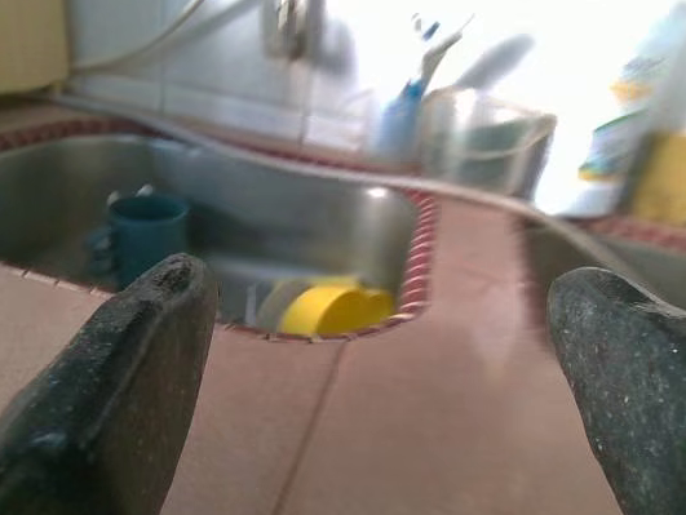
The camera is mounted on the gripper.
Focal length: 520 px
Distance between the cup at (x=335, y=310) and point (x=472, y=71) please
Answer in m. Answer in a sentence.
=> The 3D distance between the cup at (x=335, y=310) and point (x=472, y=71) comes to 0.332 m.
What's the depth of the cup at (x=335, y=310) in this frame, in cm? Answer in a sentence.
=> The camera sees the cup at (x=335, y=310) at a depth of 41.9 cm.
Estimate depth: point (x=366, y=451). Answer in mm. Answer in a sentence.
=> The camera sees point (x=366, y=451) at a depth of 201 mm.
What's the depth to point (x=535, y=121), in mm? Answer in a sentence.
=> From where the picture was taken, point (x=535, y=121) is about 494 mm away.
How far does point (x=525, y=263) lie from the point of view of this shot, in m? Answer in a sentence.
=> In this image, the depth of point (x=525, y=263) is roughly 0.399 m.
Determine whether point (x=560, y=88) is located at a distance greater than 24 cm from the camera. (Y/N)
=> Y
